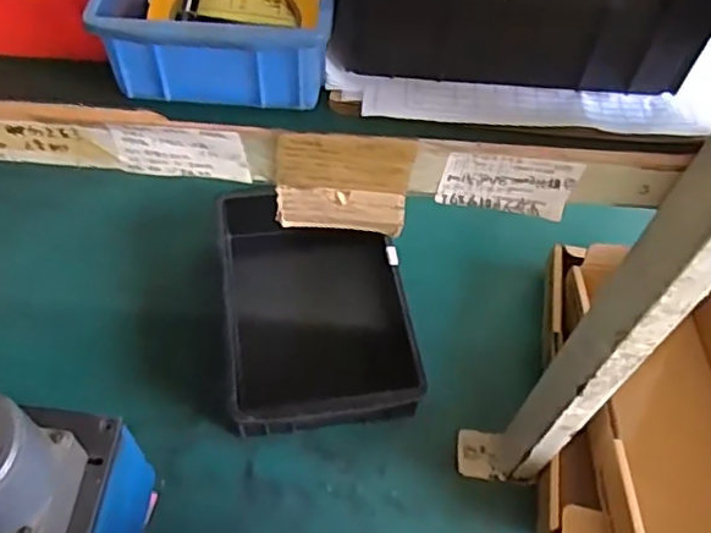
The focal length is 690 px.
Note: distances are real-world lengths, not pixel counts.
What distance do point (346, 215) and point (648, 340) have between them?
213mm

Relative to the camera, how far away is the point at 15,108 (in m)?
0.392

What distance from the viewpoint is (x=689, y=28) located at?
364mm

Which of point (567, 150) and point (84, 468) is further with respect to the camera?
point (84, 468)

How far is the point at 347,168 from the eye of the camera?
41.8 centimetres

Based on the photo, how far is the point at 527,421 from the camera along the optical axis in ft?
2.228

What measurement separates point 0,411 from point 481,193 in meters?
0.335

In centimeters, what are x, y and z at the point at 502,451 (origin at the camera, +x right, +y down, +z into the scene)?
(15.2, 19.3, 74.9)

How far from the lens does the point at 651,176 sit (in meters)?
0.421

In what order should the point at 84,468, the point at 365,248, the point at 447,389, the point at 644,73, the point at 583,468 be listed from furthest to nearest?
the point at 365,248 > the point at 447,389 > the point at 583,468 > the point at 84,468 > the point at 644,73

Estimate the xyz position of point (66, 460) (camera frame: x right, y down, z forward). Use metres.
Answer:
(-0.210, 0.141, 0.493)

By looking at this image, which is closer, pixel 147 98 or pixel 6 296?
pixel 147 98

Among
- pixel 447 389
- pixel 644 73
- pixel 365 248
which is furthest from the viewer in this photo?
pixel 365 248

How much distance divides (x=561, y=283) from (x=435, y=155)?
0.455 m

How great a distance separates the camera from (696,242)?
38.6cm

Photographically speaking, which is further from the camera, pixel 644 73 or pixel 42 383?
pixel 42 383

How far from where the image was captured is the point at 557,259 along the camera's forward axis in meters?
0.827

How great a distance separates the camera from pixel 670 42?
0.370 m

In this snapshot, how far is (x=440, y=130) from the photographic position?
394 mm

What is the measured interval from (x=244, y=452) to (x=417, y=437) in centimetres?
18.6

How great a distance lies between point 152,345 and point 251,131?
1.545 ft

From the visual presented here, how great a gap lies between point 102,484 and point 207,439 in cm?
20.8

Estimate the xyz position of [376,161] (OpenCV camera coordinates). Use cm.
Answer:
(1.2, -6.3, 41.1)
